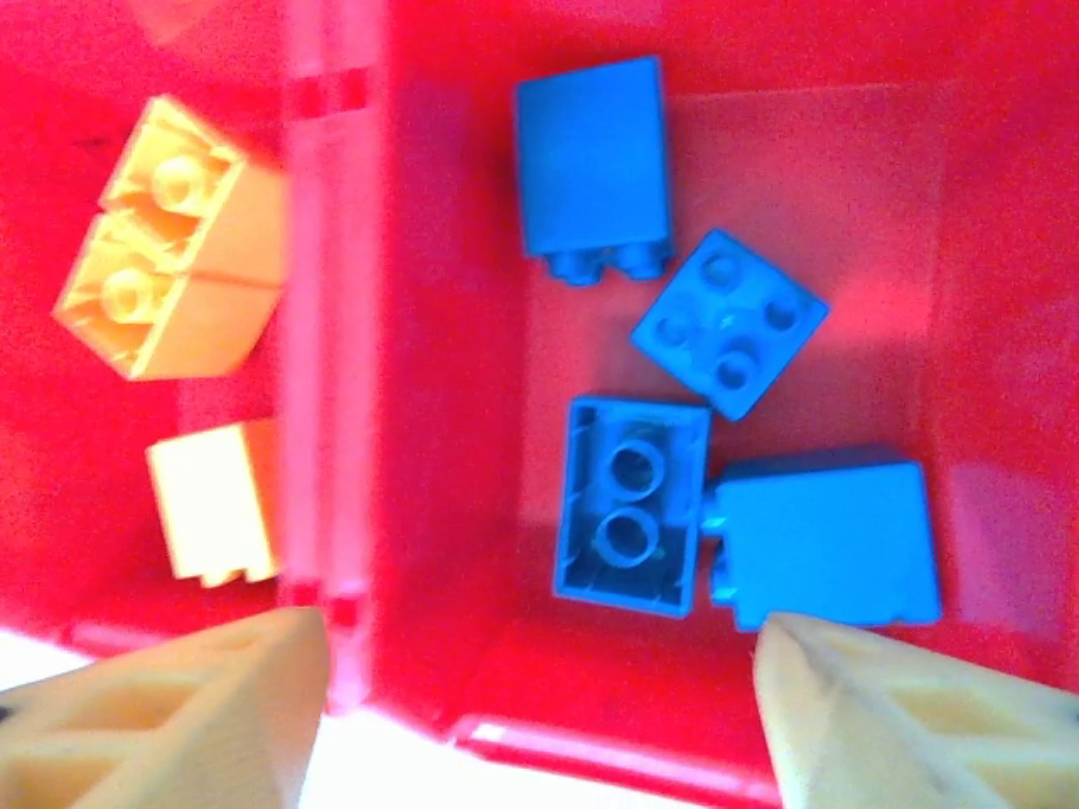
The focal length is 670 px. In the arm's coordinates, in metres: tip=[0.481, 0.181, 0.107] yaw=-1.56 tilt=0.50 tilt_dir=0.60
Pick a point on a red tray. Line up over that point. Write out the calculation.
Red tray: at (889, 150)
Where the gripper would land: (624, 533)
Offset right in the image ≈ 0.057 m
Offset up in the image ≈ 0.088 m
Image right, in the arm's axes = (cos(yaw), sin(yaw)) = (cos(-1.56), sin(-1.56)) = (0.011, -1.000)
Image up, in the arm's axes = (-sin(yaw), cos(yaw)) = (1.000, 0.011)
Move = offset right × image right + offset up × image up = 0.057 × (0.011, -1.000) + 0.088 × (1.000, 0.011) = (0.089, -0.056) m
New position = tip + move = (0.481, 0.181) + (0.089, -0.056) = (0.570, 0.125) m
Length of the move = √(0.089² + (-0.056)²) = 0.105 m
Lined up before the move (within 0.02 m)? 0.105 ≥ 0.02, so no
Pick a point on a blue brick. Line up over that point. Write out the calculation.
Blue brick: at (729, 321)
Where the gripper would land: (624, 533)
Offset right in the image ≈ 0.023 m
Offset up in the image ≈ 0.049 m
Image right, in the arm's axes = (cos(yaw), sin(yaw)) = (cos(-1.56), sin(-1.56)) = (0.011, -1.000)
Image up, in the arm's axes = (-sin(yaw), cos(yaw)) = (1.000, 0.011)
Move = offset right × image right + offset up × image up = 0.023 × (0.011, -1.000) + 0.049 × (1.000, 0.011) = (0.049, -0.022) m
New position = tip + move = (0.481, 0.181) + (0.049, -0.022) = (0.530, 0.159) m
Length of the move = √(0.049² + (-0.022)²) = 0.054 m
Lined up before the move (within 0.02 m)? 0.054 ≥ 0.02, so no
